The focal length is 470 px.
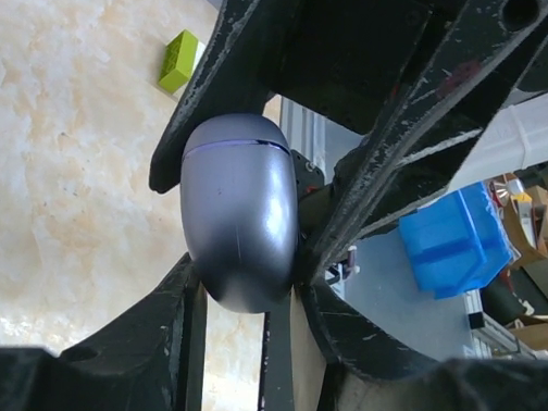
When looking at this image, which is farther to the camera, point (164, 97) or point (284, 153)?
point (164, 97)

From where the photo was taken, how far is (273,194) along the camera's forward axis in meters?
0.103

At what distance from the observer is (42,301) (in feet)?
1.027

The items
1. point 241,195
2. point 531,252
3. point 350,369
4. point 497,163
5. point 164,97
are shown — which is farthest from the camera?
point 531,252

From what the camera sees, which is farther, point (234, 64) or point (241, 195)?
point (234, 64)

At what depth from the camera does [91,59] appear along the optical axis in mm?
426

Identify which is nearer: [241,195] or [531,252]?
[241,195]

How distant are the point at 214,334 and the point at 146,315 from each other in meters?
0.342

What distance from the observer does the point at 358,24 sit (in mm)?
156

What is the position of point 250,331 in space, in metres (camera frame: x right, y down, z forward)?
(-0.024, 0.122, 0.455)

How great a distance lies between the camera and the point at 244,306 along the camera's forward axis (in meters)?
0.114

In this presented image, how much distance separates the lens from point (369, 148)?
11.5cm

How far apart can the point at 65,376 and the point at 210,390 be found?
1.255ft

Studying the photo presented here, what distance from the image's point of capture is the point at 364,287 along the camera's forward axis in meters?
0.637

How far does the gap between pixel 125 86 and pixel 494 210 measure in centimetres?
65.5

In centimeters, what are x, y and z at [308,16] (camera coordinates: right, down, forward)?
(1.1, -6.4, 16.1)

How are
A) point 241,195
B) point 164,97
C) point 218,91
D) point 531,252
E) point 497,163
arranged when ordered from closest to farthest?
1. point 241,195
2. point 218,91
3. point 497,163
4. point 164,97
5. point 531,252

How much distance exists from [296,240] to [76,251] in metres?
0.280

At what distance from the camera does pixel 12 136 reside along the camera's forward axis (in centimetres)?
33.9

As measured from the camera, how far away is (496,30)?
0.113 m

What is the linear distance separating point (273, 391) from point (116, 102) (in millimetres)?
310

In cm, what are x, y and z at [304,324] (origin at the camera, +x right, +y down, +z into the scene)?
(0.6, 2.3, 9.2)

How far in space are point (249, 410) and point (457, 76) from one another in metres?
0.377
